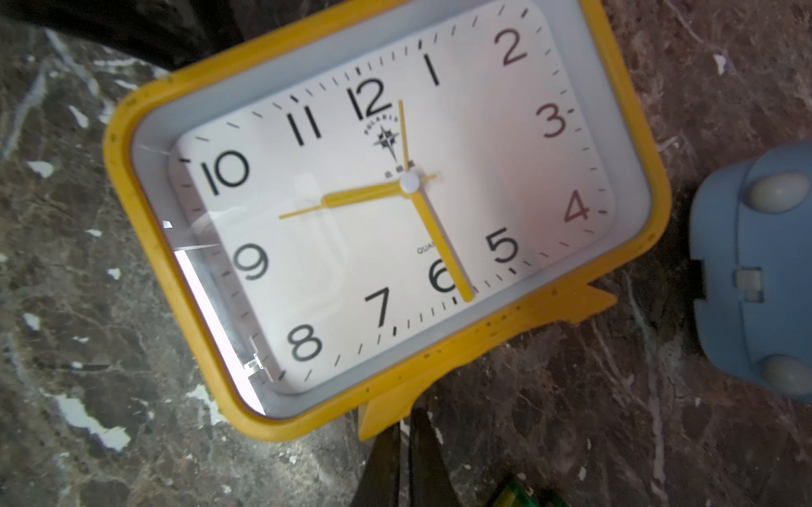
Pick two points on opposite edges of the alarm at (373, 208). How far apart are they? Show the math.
Actual span ≈ 14.9 cm
Edges: (169, 301), (633, 91)
Apparent span = sqrt((633 - 169)^2 + (301 - 91)^2) = 509 px
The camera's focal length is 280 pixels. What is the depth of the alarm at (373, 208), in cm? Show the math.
Distance = focal length * actual span / apparent span = 280 * 14.9 / 509 = 8.2 cm
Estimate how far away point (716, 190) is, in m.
0.113
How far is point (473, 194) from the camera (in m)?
0.094
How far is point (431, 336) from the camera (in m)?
0.089
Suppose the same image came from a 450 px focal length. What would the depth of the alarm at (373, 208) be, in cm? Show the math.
Distance = focal length * actual span / apparent span = 450 * 14.9 / 509 = 13.2 cm
